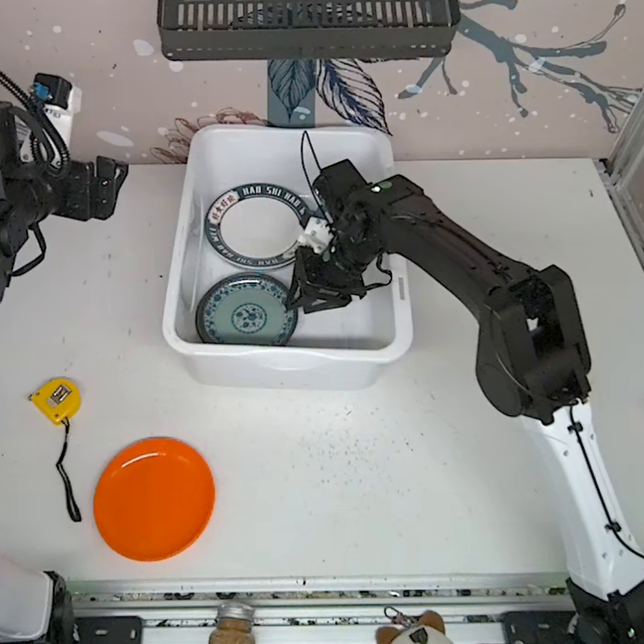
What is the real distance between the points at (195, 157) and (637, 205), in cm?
81.3
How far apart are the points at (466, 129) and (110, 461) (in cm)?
82.3
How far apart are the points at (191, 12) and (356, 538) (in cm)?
73.1
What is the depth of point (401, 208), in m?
0.76
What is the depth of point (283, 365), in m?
0.85
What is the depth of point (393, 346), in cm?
83.6
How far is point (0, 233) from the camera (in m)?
0.56
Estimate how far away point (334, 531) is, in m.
0.84
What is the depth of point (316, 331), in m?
1.00
